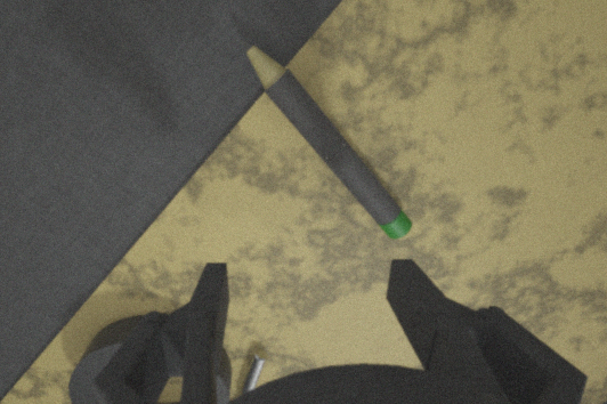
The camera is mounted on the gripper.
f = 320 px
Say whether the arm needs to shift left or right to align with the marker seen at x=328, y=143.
Right
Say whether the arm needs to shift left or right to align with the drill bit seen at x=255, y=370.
Left
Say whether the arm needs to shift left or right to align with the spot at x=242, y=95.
Left
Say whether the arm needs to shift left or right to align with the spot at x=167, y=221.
Left
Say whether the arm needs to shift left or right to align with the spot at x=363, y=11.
Right
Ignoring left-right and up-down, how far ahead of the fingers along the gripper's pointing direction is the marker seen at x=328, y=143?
4.4 cm
